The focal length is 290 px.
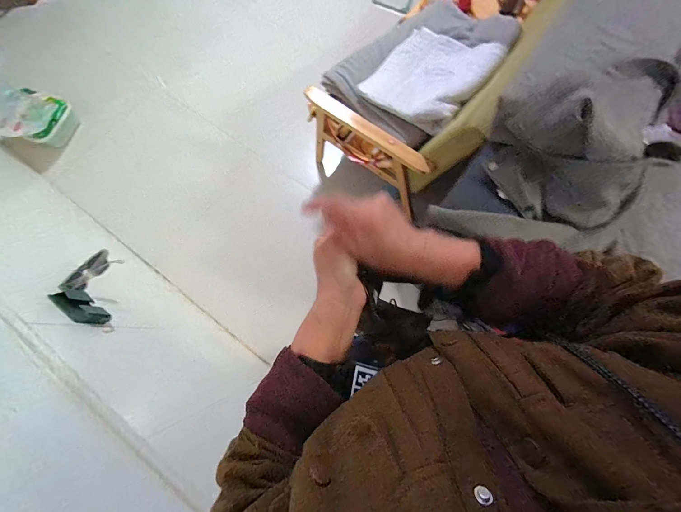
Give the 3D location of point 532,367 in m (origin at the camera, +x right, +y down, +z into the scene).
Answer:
(0.144, 0.083, 0.221)

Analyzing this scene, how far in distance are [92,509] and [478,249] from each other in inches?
21.12

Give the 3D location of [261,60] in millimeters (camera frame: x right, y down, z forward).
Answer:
(-596, -1477, 2230)

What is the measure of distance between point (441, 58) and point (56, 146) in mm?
1946

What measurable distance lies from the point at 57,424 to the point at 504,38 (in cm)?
166.8

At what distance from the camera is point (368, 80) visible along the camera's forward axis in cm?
113.1

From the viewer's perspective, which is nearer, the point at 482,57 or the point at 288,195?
the point at 482,57

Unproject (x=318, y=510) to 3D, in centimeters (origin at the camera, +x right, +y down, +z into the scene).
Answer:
(-1.3, 15.7, 18.1)

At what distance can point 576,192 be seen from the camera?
74.7 cm

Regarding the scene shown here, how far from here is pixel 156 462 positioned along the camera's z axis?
44.9cm

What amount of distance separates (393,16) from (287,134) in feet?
3.87

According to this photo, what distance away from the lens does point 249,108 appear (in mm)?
2370

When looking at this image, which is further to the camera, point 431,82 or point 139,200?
point 139,200

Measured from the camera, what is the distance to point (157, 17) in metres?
1.95

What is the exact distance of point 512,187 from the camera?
0.73 meters

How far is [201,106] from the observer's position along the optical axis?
2185mm

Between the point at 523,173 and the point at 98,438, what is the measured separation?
0.98m

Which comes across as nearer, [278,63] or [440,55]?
[440,55]

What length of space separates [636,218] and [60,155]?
8.361ft

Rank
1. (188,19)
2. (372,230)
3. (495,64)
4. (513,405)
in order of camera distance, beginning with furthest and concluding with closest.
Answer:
1. (188,19)
2. (495,64)
3. (372,230)
4. (513,405)

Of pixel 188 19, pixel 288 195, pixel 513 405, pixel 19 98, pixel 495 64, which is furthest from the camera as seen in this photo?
pixel 288 195

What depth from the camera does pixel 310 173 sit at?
8.918 feet

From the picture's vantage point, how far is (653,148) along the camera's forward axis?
0.69 metres
